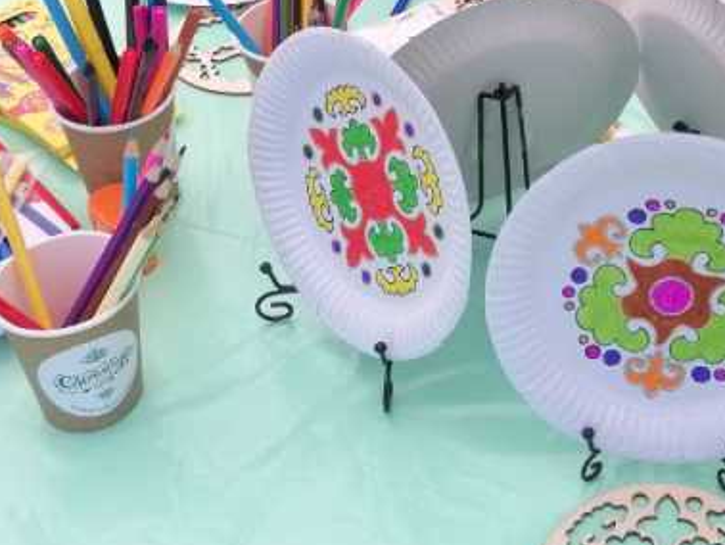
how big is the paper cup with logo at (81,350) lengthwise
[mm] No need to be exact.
Around 96mm long.
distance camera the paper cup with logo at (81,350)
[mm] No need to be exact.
Approximately 859mm.
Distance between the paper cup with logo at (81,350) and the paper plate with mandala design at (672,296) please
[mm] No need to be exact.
About 285mm, straight-line.
